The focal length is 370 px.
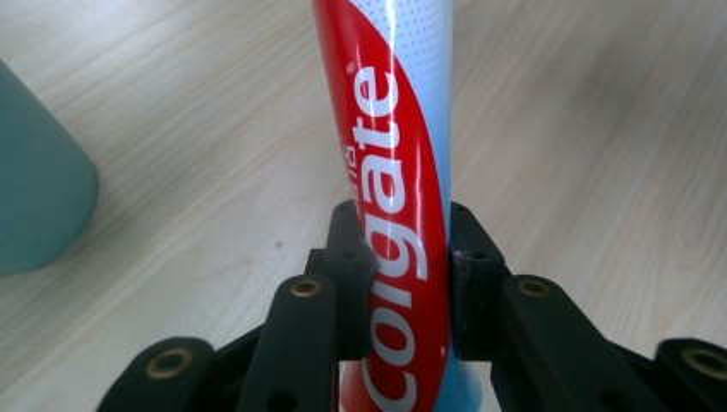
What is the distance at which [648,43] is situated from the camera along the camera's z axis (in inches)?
9.56

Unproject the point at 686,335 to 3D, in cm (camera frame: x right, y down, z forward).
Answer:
(15.3, 6.1, 17.5)

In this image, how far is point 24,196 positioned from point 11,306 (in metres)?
0.055

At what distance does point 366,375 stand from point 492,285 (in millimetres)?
36

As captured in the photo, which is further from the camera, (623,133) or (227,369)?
(623,133)

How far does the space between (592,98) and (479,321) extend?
201 mm

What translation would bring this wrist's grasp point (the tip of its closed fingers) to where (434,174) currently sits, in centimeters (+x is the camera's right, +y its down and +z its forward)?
(0.5, -1.4, -3.5)

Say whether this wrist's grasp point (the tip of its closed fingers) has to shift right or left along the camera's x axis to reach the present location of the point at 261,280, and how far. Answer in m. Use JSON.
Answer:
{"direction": "left", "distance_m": 0.054}

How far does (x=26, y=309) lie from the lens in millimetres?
148

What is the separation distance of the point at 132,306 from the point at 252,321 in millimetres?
49

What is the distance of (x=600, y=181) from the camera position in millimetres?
200

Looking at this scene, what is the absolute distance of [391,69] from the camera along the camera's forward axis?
0.072m

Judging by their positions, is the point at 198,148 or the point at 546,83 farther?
the point at 546,83

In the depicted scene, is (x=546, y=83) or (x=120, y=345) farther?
(x=546, y=83)

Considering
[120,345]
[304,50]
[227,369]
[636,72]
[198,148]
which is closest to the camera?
[227,369]

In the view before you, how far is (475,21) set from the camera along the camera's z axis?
234 mm

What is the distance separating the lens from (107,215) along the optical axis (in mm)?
164

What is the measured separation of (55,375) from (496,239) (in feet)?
0.634

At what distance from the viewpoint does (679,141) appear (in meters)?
0.215

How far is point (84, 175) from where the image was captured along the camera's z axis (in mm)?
158

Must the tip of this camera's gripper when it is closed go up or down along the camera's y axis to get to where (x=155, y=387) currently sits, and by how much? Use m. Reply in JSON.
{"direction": "down", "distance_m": 0.018}

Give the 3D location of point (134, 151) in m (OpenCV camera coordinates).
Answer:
(-0.109, -0.026, 0.176)

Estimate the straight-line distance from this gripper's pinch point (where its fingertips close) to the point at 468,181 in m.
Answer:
0.092

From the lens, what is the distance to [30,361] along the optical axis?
0.142m

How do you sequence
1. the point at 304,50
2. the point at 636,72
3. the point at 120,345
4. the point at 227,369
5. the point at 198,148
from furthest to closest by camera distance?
the point at 636,72
the point at 304,50
the point at 198,148
the point at 120,345
the point at 227,369

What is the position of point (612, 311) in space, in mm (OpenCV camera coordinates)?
(119, 50, 176)

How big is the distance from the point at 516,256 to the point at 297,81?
0.145m
